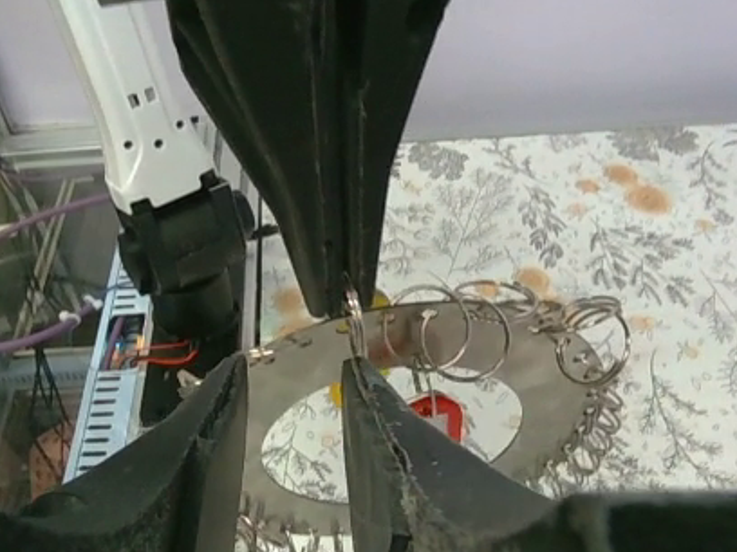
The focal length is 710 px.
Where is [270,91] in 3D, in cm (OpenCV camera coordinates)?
(-1.8, -3.4, 12.9)

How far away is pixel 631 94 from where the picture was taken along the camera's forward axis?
0.809 meters

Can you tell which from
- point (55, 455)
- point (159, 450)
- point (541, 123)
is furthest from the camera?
point (541, 123)

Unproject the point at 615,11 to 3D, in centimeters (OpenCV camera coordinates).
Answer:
(24.7, -26.7, 73.8)

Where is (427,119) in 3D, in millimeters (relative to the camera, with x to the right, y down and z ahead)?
(65, -175, 806)

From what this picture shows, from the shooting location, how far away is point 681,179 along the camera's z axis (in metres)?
0.700

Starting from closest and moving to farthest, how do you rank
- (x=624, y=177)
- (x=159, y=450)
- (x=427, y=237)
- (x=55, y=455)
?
(x=159, y=450) < (x=55, y=455) < (x=427, y=237) < (x=624, y=177)

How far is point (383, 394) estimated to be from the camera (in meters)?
0.120

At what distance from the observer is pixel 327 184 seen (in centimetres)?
15.0

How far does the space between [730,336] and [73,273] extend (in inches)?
21.39

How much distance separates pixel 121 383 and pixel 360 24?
0.459 meters

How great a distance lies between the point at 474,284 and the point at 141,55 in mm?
328

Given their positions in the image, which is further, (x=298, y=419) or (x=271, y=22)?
(x=298, y=419)

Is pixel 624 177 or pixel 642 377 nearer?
pixel 642 377

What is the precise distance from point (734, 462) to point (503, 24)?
18.30 inches

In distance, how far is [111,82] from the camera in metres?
0.393

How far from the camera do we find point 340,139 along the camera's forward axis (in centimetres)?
14.6

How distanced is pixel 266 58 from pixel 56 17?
319 mm

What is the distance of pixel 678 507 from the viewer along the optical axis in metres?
0.035

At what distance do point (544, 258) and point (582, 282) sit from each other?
38 millimetres

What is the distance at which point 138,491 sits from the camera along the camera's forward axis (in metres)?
0.076

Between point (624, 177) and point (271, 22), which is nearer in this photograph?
point (271, 22)

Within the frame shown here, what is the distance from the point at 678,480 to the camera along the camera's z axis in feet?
1.569
